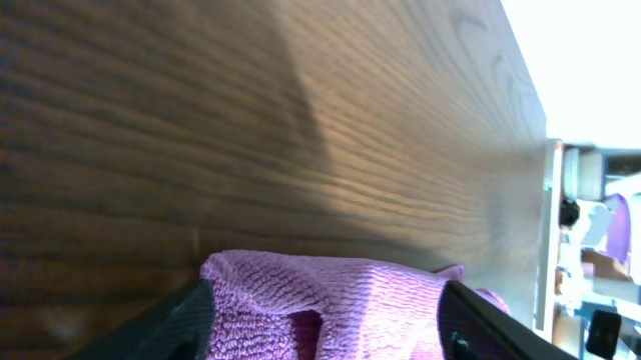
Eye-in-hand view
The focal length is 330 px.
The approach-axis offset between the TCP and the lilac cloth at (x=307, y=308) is 1.2cm.
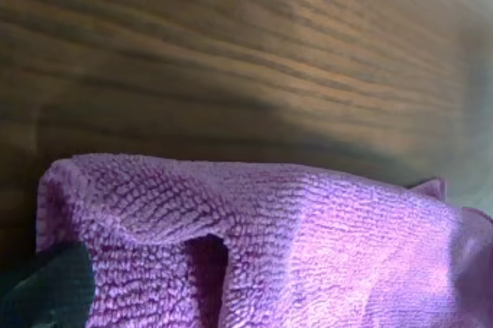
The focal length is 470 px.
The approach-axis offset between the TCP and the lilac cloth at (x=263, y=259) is 1.7cm.
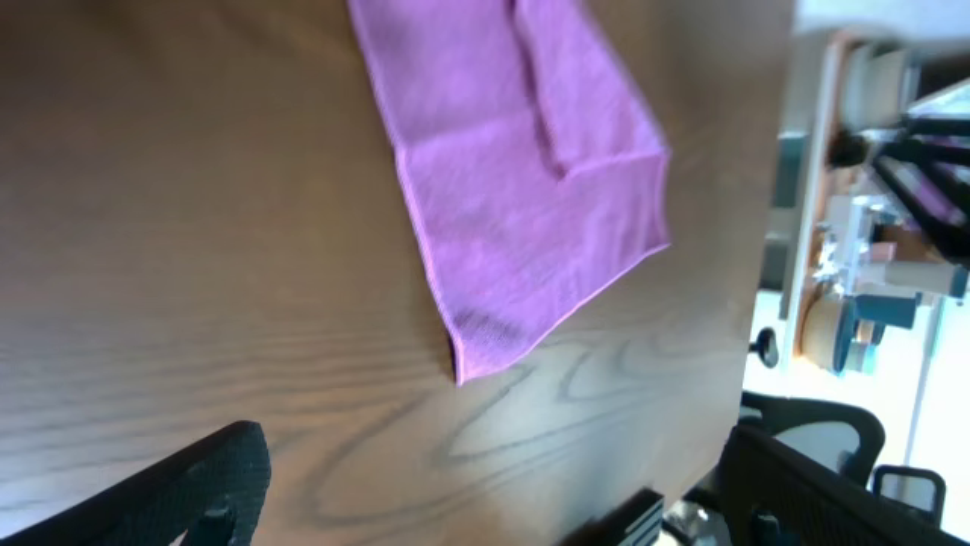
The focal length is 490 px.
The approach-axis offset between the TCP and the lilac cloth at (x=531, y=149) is 28.0cm.
